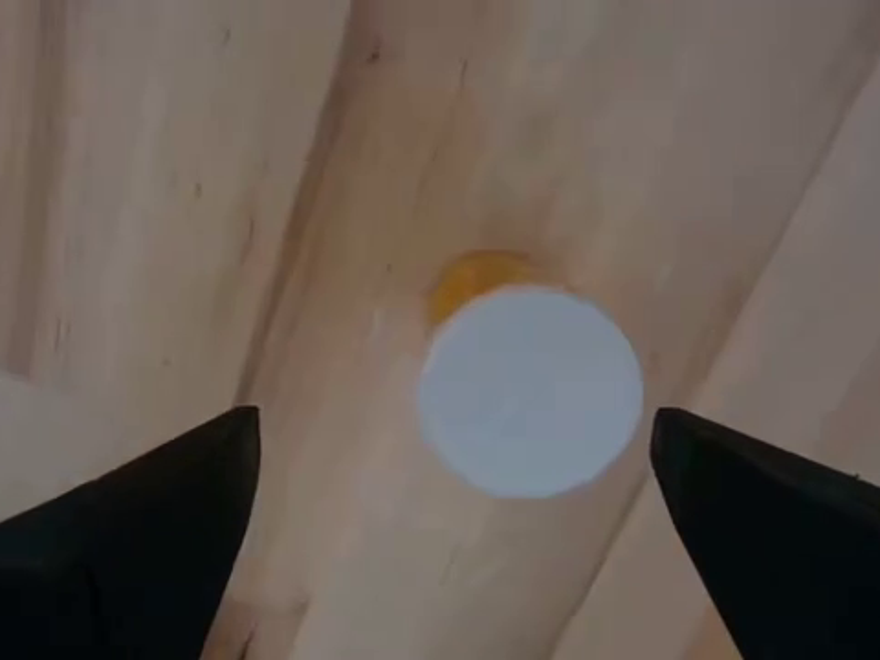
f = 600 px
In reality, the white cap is 0.045 metres wide.
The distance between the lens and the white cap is 0.118 metres.
